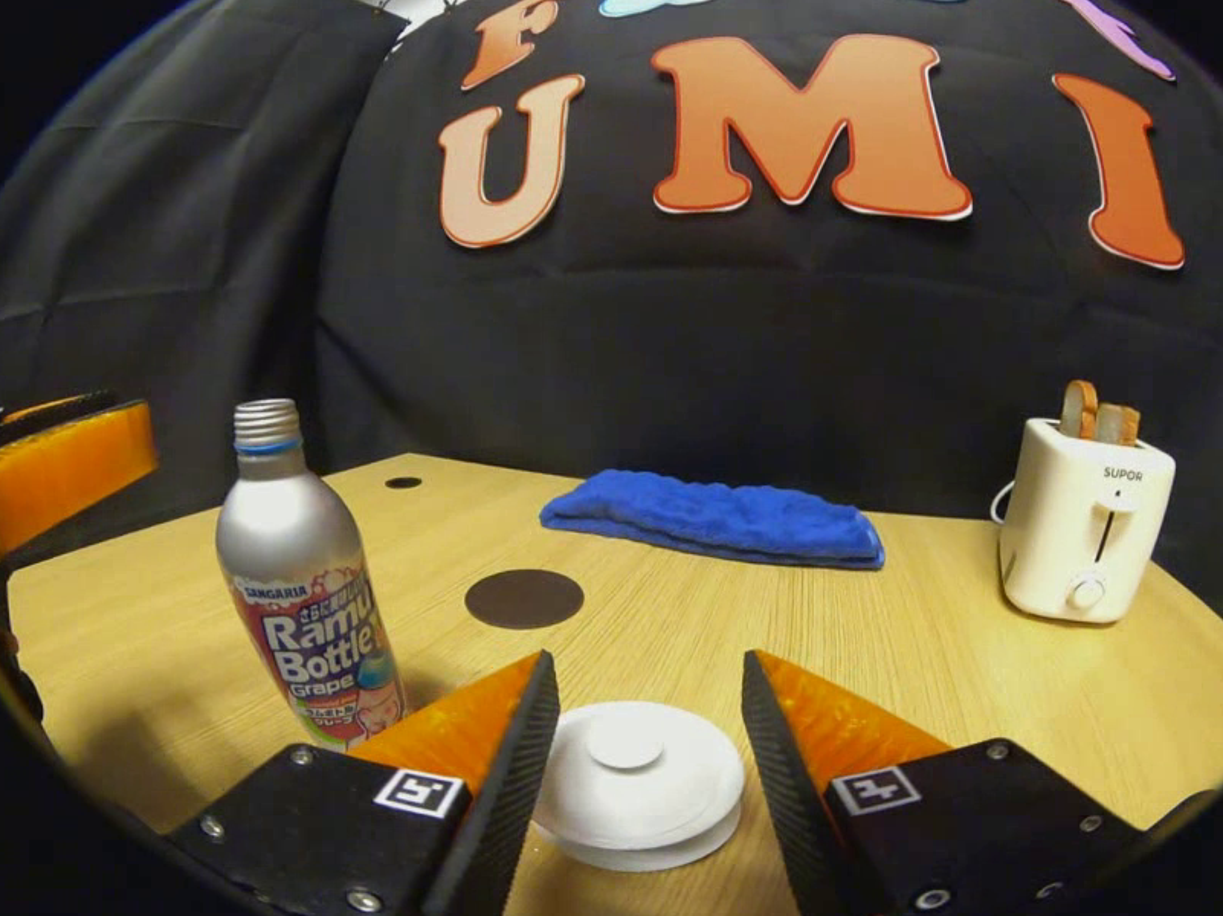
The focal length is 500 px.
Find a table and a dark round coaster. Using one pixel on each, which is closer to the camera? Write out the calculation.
Table: at (916, 649), depth: about 27.1 cm
Dark round coaster: at (525, 597), depth: about 35.2 cm
Comparison: 27.1 < 35.2
Closer: table
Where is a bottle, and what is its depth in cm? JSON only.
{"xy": [304, 583], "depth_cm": 13.5}
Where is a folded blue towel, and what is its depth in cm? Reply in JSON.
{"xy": [716, 519], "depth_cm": 43.9}
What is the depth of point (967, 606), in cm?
31.1
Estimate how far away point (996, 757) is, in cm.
6.3
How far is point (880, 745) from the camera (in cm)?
8.5
